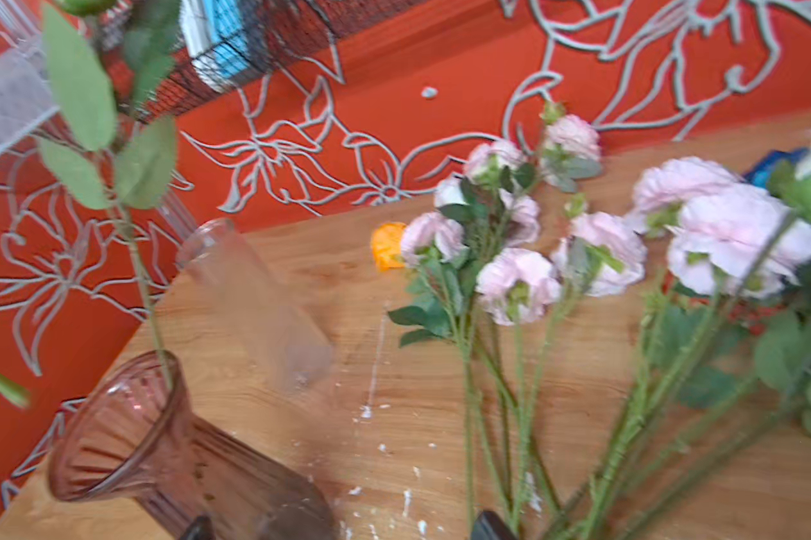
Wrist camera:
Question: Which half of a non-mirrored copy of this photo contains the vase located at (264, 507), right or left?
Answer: Left

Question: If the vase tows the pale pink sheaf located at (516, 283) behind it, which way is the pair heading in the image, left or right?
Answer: Left

